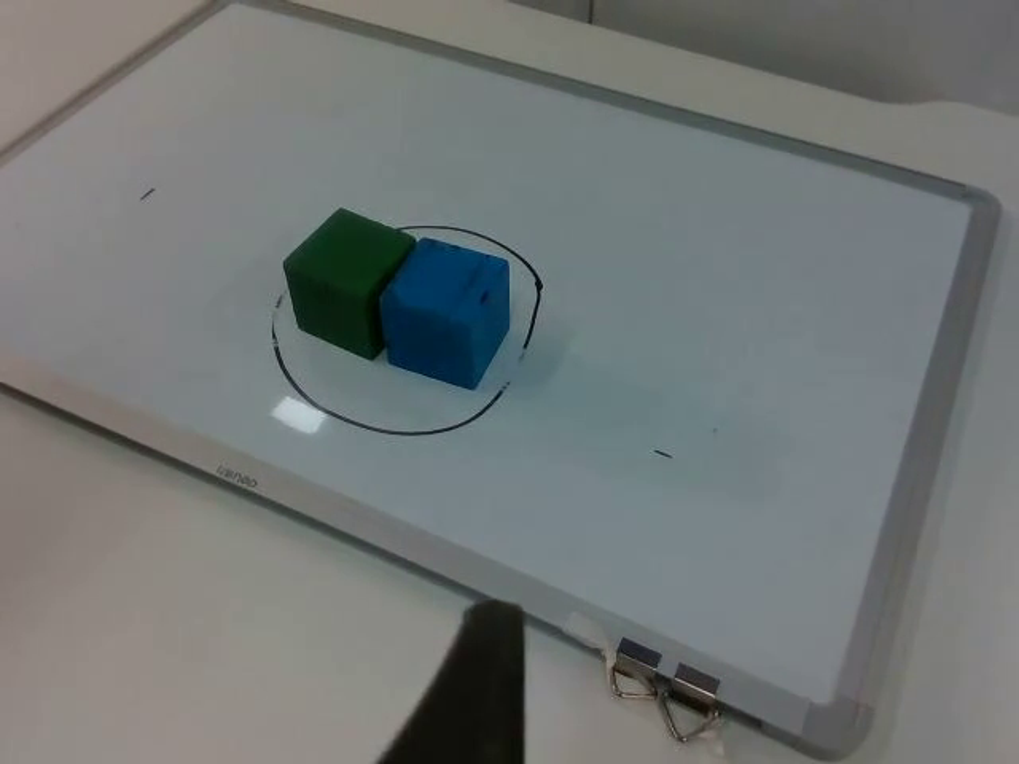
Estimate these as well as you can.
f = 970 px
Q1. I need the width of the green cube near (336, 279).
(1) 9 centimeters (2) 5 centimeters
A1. (2) 5 centimeters

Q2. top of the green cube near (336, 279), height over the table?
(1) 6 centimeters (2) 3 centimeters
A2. (1) 6 centimeters

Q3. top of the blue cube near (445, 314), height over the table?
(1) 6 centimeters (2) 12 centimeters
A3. (1) 6 centimeters

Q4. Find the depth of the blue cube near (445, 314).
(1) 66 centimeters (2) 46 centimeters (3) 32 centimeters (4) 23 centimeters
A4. (2) 46 centimeters

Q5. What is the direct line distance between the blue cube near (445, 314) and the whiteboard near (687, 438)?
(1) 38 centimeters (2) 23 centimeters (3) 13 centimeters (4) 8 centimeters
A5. (3) 13 centimeters

